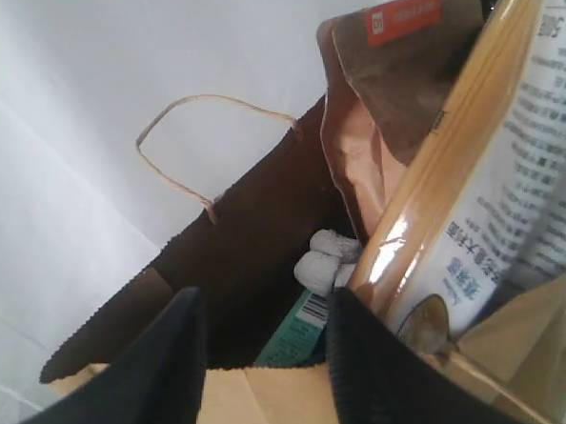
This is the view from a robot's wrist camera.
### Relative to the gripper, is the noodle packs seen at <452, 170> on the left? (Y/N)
N

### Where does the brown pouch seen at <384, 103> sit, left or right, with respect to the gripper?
right

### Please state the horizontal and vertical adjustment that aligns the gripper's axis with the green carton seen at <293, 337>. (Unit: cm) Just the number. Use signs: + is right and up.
[1.8, -10.4]

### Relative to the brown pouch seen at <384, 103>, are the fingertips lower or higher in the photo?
lower

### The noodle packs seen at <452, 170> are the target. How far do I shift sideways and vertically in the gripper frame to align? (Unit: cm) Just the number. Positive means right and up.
[6.8, 2.1]

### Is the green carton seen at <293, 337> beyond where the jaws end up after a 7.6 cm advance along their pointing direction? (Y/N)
Y

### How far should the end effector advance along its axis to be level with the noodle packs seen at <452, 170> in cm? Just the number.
6.2

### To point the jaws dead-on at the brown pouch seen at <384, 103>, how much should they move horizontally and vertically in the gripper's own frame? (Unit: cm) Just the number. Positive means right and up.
[5.0, 3.9]

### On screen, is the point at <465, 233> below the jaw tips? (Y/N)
N

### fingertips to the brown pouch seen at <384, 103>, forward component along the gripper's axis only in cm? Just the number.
9.6

